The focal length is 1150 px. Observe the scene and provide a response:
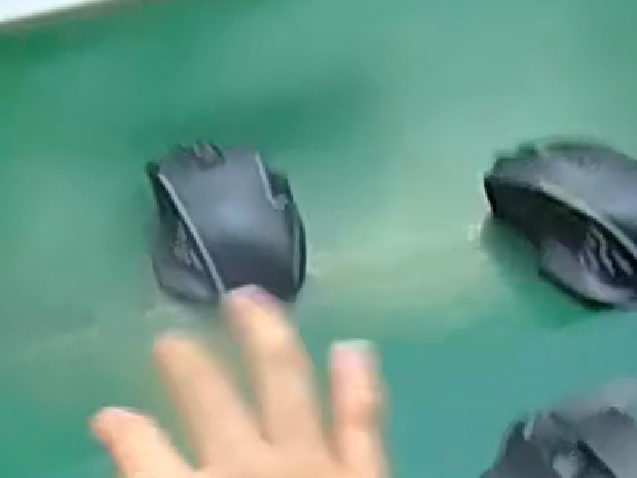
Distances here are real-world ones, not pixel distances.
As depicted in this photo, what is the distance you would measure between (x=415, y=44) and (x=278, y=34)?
9.2 cm

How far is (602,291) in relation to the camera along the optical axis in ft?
1.76

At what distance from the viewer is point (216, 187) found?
564mm

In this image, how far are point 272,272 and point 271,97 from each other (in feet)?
0.74

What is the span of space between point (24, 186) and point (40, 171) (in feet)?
0.05

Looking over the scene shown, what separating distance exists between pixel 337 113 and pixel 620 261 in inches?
9.92

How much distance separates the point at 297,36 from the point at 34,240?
8.69 inches

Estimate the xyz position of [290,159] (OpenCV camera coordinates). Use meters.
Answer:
(-0.018, -0.050, 0.725)

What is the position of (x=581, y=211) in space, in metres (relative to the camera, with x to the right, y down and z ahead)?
(0.121, -0.013, 0.541)

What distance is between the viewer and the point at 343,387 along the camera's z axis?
1.165ft

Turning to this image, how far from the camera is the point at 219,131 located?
2.407 ft

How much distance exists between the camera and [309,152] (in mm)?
725

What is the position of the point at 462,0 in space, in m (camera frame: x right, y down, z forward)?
(0.093, -0.156, 0.758)

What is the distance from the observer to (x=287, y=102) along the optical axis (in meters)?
0.74

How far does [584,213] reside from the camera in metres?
0.54

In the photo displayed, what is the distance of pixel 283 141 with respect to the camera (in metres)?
0.73

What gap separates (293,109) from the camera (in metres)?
0.74

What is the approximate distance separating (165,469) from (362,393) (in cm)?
6.6
